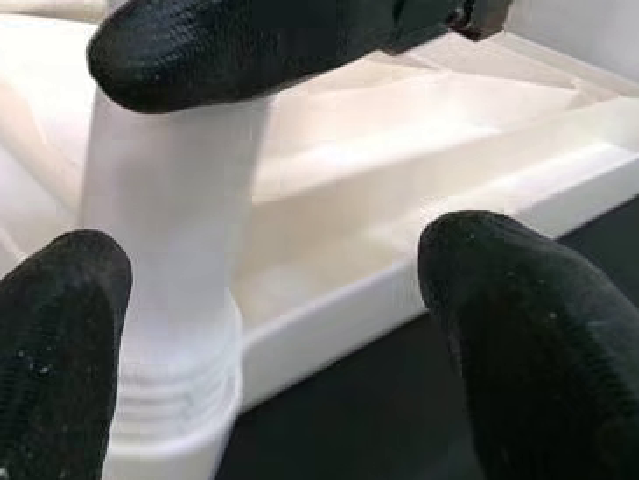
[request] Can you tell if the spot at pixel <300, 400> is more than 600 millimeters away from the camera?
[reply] nope
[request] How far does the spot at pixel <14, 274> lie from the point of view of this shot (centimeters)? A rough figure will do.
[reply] The camera is 8 centimeters from the spot at pixel <14, 274>.
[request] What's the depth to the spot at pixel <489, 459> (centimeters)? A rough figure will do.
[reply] Looks like 8 centimeters.
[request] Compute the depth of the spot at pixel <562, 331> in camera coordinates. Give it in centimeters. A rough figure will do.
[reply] It's about 7 centimeters away.
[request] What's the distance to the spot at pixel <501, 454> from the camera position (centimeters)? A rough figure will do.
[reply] Its depth is about 8 centimeters.
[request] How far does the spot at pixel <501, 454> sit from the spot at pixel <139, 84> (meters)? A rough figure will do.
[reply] The distance is about 0.06 meters.
